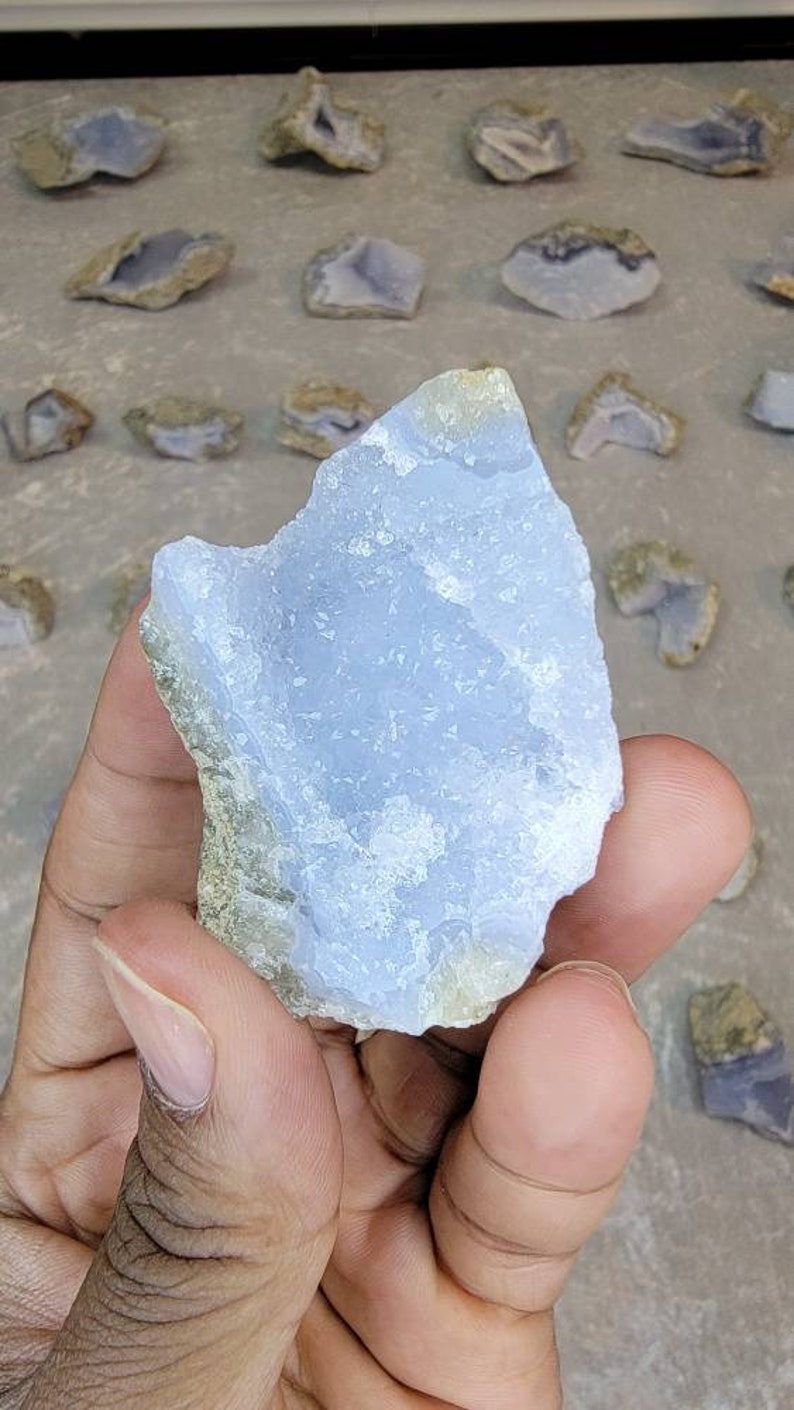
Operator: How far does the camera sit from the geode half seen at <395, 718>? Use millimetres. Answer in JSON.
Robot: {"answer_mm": 221}
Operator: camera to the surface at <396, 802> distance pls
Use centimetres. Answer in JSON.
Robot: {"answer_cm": 22.1}
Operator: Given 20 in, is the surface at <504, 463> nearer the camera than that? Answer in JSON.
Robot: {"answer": true}
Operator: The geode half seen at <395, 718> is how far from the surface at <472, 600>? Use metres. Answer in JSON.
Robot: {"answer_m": 0.014}
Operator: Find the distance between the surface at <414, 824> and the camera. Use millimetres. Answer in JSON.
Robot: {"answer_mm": 221}
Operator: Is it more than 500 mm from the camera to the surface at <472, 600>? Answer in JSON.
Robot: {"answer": false}
